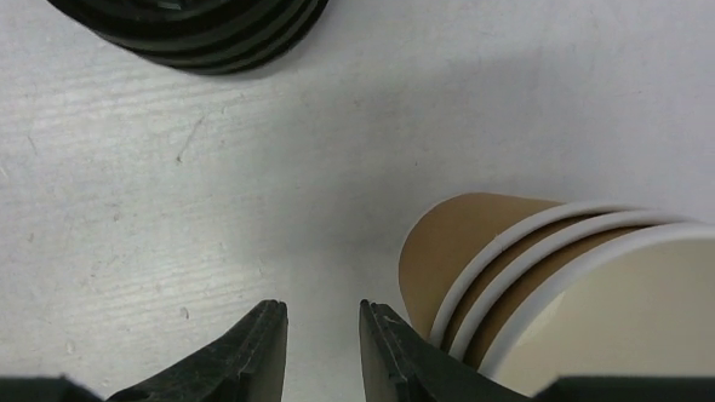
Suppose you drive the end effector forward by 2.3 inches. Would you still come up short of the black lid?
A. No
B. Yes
A.
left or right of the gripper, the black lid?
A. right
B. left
B.
